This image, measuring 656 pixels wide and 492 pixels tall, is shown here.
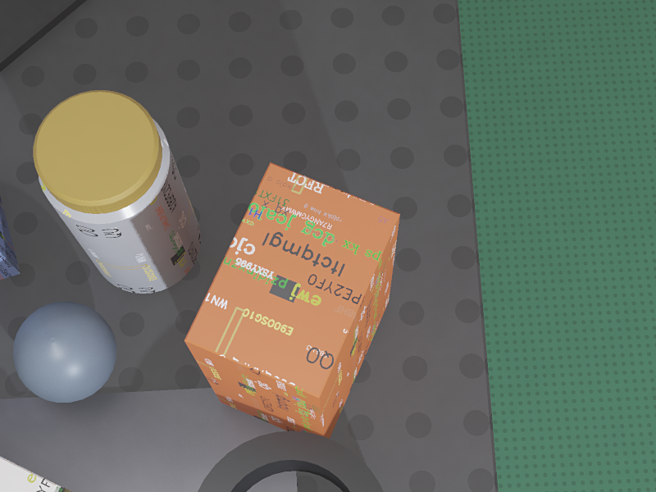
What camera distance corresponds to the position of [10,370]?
66.3 centimetres

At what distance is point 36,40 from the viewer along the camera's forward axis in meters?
0.727

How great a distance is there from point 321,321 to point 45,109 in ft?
0.978

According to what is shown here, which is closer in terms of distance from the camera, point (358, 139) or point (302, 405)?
point (302, 405)

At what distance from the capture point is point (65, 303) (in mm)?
626

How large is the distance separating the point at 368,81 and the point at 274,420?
0.749 ft

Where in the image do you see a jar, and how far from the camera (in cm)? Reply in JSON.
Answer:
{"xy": [118, 189], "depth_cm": 53.5}

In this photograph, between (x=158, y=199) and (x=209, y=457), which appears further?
(x=209, y=457)

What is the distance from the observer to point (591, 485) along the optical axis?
1458mm

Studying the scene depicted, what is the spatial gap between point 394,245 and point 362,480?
0.128 meters

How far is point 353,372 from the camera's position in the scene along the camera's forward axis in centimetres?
62.0

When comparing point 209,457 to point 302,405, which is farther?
point 209,457

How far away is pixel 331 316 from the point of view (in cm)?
50.7

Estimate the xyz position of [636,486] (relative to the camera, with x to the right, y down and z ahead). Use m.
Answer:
(0.399, 0.311, 1.457)

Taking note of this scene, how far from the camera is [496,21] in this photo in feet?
5.481

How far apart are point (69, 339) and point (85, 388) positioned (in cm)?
3.0

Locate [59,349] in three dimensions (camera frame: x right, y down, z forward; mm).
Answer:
(-144, 56, 606)

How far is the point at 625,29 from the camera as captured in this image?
166.3 cm
